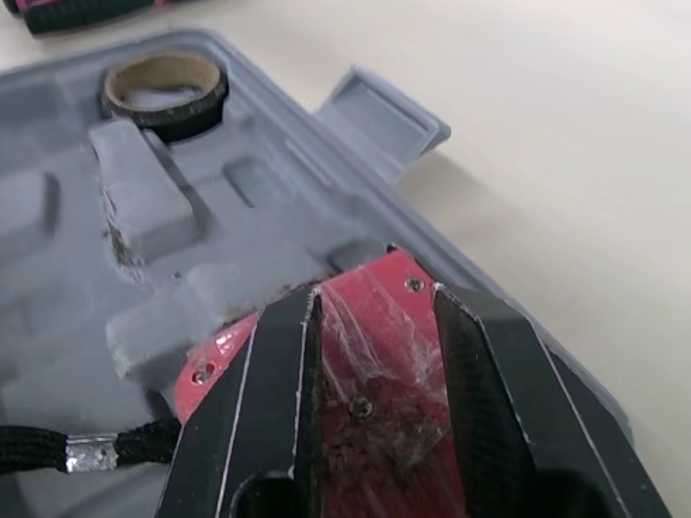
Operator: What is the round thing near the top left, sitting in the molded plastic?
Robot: A roll of black tape
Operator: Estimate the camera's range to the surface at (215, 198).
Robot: Depth: 150 mm.
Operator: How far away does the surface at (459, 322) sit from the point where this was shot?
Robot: Depth: 84 mm.
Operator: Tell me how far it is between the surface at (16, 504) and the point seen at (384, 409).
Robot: My estimate is 64 mm.
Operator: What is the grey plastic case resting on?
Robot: A pale, cream-coloured surface
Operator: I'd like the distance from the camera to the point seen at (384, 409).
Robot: That's 93 mm.
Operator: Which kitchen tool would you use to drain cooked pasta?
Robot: A colander
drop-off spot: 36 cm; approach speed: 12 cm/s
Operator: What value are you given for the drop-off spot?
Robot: The drop-off spot is given as 36 cm.
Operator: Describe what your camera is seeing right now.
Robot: A grey molded plastic case with a roll of tape in it sits on a pale surface, with a scuffed red object between my two black gripper fingers.
